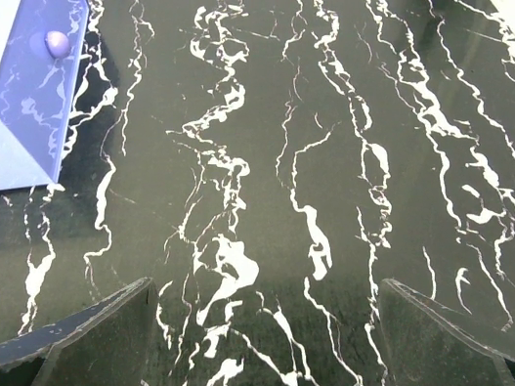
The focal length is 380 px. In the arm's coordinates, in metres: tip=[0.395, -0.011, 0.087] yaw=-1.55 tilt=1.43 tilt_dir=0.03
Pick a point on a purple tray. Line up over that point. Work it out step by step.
Purple tray: pixel (14, 90)
Going straight down, the gripper lands at: (274, 344)
Error right in the image: about -0.158 m
Error up in the image: about 0.141 m
Image right, in the arm's axes = (cos(yaw), sin(yaw)) = (cos(-1.55), sin(-1.55)) = (0.021, -1.000)
Image up, in the arm's axes = (-sin(yaw), cos(yaw)) = (1.000, 0.021)
Move = error right * image right + error up * image up = -0.158 * (0.021, -1.000) + 0.141 * (1.000, 0.021) = (0.138, 0.161) m
New position = tip + move = (0.395, -0.011) + (0.138, 0.161) = (0.533, 0.150) m
Distance to move = sqrt(0.138^2 + 0.161^2) = 0.212 m
Already lined up (within 0.02 m)? 0.212 >= 0.02, so no
